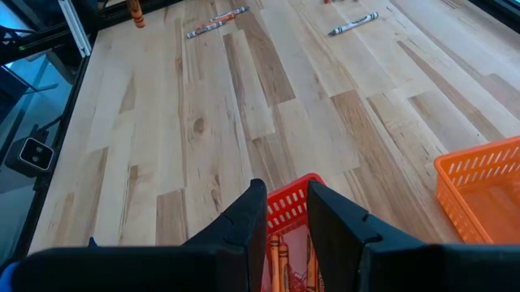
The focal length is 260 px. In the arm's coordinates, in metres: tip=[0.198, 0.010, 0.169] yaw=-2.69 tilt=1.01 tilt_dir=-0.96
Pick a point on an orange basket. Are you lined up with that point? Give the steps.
Orange basket: pixel (479, 170)
Where the gripper would land if it went straight down: (322, 273)
Gap right in the picture: about 0.161 m
Gap up in the picture: about 0.079 m
Picture right, in the arm's axes = (cos(yaw), sin(yaw)) = (cos(-2.69), sin(-2.69)) = (-0.900, -0.436)
Picture up, in the arm's axes = (-sin(yaw), cos(yaw)) = (0.436, -0.900)
Move = gap right * picture right + gap up * picture up = 0.161 * (-0.900, -0.436) + 0.079 * (0.436, -0.900) = (-0.110, -0.141) m
Goal = tip + move = (0.198, 0.010) + (-0.110, -0.141) = (0.088, -0.131) m
Distance to move = sqrt((-0.110)^2 + (-0.141)^2) = 0.179 m
Lined up (within 0.02 m)? 0.179 >= 0.02, so no
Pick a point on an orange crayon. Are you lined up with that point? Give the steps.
Orange crayon: pixel (284, 248)
Where the gripper would land if it went straight down: (322, 273)
Gap right in the picture: about -0.034 m
Gap up in the picture: about 0.023 m
Picture right, in the arm's axes = (cos(yaw), sin(yaw)) = (cos(-2.69), sin(-2.69)) = (-0.900, -0.436)
Picture up, in the arm's axes = (-sin(yaw), cos(yaw)) = (0.436, -0.900)
Move = gap right * picture right + gap up * picture up = -0.034 * (-0.900, -0.436) + 0.023 * (0.436, -0.900) = (0.041, -0.006) m
Goal = tip + move = (0.198, 0.010) + (0.041, -0.006) = (0.239, 0.004) m
Distance to move = sqrt(0.041^2 + (-0.006)^2) = 0.041 m
Lined up (within 0.02 m)? 0.041 >= 0.02, so no
